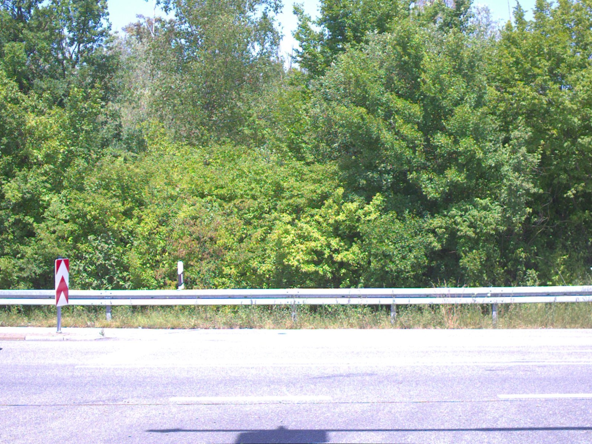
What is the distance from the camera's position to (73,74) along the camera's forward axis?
35.1m

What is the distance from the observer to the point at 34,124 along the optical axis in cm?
2942

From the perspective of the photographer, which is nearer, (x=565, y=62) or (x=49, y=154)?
(x=565, y=62)

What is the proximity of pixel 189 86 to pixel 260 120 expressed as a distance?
3.57 meters

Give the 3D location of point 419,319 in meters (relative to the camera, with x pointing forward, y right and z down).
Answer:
(24.73, 2.41, 1.90)

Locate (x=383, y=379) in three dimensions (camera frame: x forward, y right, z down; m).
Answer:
(13.19, 0.91, 1.62)

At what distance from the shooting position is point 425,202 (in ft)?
90.6

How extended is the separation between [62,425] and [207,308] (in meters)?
16.0

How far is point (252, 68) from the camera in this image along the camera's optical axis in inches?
1451

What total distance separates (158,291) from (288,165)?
6.19m

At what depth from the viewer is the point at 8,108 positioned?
95.9ft

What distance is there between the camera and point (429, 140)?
26592 millimetres

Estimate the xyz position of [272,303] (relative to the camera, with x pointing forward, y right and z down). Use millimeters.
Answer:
(25315, -463, 1611)

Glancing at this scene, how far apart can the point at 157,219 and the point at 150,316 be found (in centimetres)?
357

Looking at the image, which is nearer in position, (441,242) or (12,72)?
(441,242)

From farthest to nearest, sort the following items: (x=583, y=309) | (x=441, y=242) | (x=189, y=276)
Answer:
(x=189, y=276) → (x=441, y=242) → (x=583, y=309)

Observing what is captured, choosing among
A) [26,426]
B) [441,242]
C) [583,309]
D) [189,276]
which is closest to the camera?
[26,426]

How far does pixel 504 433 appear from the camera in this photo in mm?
9230

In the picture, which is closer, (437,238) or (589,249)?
(437,238)

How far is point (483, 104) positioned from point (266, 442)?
62.1 feet

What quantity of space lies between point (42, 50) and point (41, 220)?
38.4 ft

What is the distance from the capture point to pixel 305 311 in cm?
2516

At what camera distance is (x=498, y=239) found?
28441 millimetres
